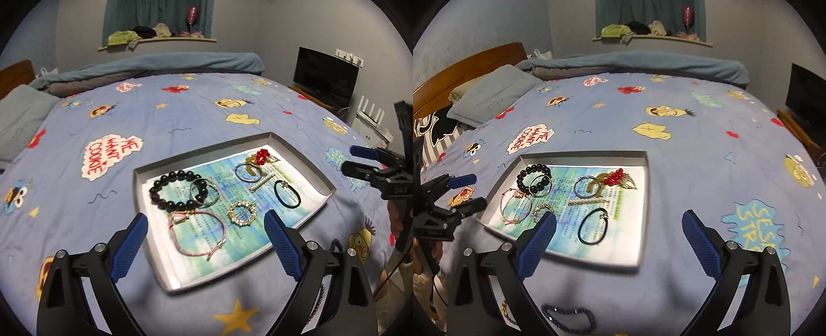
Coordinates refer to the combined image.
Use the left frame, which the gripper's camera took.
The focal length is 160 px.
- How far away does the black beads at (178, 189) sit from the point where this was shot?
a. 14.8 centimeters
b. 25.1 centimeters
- b
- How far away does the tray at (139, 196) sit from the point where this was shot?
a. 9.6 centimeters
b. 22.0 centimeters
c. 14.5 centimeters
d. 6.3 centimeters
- b
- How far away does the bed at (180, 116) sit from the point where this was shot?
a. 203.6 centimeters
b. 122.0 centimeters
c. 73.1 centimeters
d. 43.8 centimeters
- d
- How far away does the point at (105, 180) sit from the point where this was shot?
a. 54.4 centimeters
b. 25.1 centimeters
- b
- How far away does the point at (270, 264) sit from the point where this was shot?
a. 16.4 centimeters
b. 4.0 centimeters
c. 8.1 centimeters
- a
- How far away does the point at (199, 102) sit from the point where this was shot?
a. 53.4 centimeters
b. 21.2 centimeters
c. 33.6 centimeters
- a
